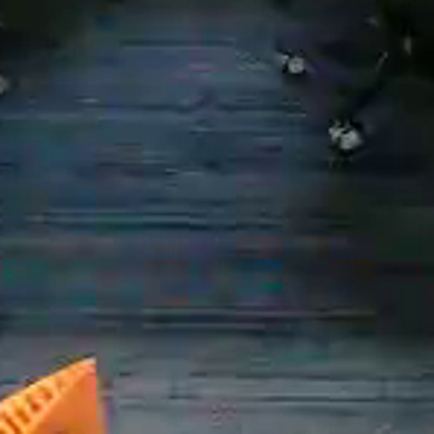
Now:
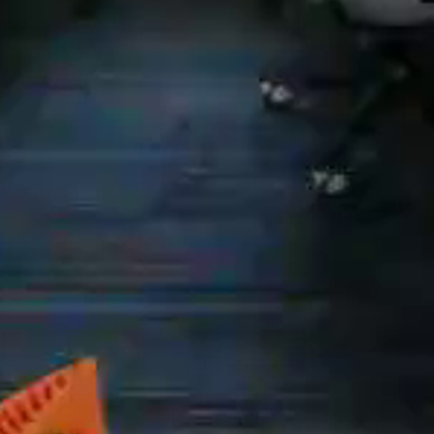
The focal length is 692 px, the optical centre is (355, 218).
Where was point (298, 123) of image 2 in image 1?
[316, 89]
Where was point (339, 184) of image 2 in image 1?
[354, 141]
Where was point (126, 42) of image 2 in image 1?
[153, 21]
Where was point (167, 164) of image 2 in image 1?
[196, 124]
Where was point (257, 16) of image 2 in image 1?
out of view
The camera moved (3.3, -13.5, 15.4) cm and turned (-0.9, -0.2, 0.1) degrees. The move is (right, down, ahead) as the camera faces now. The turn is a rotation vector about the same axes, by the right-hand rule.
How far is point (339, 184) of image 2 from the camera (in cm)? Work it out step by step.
Match in image 1: (354, 141)
Lens distortion: small
Without the rotation = (354, 141) rotated by (0.9, 0.2, -0.1) degrees = (356, 130)
Shift in y = 130 - 184 = -54 px
Pixels from centre = 130 - 218 = -88 px
Depth = (focal length × move down - pixels from centre × move ahead) / shift = (692 × (-13.5) - (-88) × 15.4) / (-54) = (-9342 - (-1355.2)) / (-54) = -7986.8 / (-54) = 147.9 cm
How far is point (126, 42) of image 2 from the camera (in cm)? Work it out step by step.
Match in image 1: (153, 21)
Lens distortion: small
Without the rotation = (153, 21) rotated by (0.9, 0.2, -0.1) degrees = (154, 10)
Shift in y = 10 - 42 = -32 px
Pixels from centre = 10 - 218 = -208 px
Depth = (focal length × move down - pixels from centre × move ahead) / shift = (692 × (-13.5) - (-208) × 15.4) / (-32) = (-9342 - (-3203.2)) / (-32) = -6138.8 / (-32) = 191.8 cm
